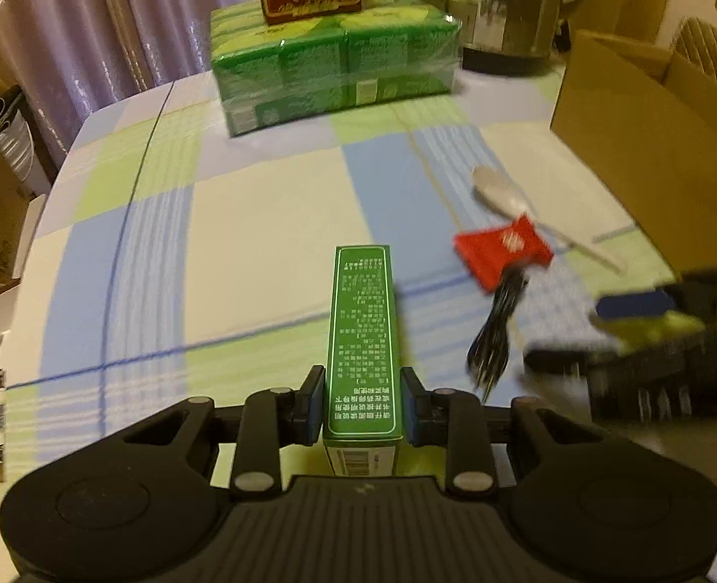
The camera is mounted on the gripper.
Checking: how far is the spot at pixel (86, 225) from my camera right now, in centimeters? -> About 30.4 cm from the camera.
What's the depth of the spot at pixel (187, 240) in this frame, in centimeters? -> 28.6 cm, roughly.
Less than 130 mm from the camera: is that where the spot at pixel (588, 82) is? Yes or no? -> No.
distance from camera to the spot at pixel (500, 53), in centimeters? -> It's roughly 39.7 cm from the lens.
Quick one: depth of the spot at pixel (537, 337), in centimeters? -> 23.0 cm from the camera.
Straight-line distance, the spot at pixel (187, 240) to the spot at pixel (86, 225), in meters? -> The distance is about 0.138 m.
